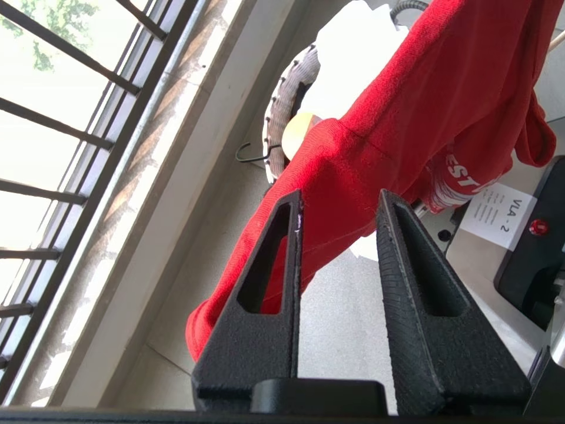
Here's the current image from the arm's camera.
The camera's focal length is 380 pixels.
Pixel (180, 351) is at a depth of 110.9 cm.
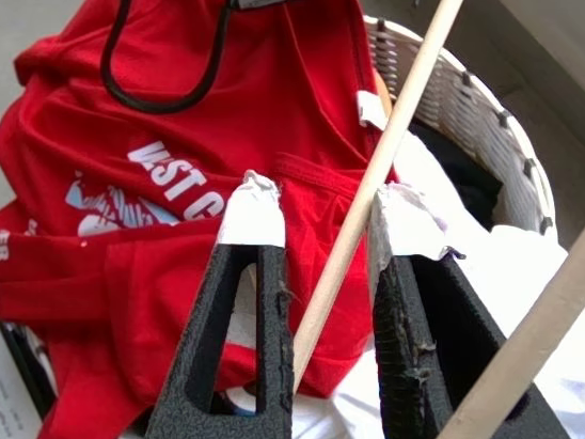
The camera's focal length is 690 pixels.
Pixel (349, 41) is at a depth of 48.9 cm.
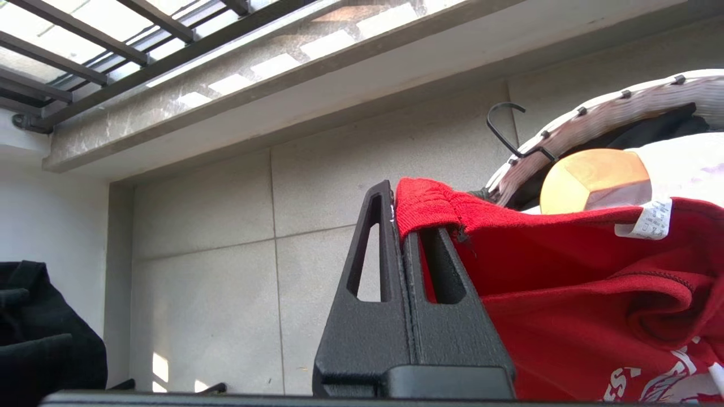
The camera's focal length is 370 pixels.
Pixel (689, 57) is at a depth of 62.6 cm.
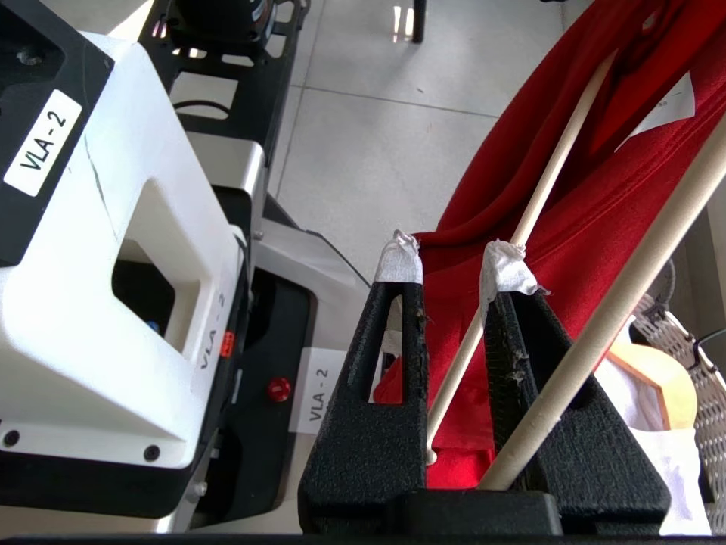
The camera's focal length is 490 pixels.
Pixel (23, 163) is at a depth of 17.6 cm.
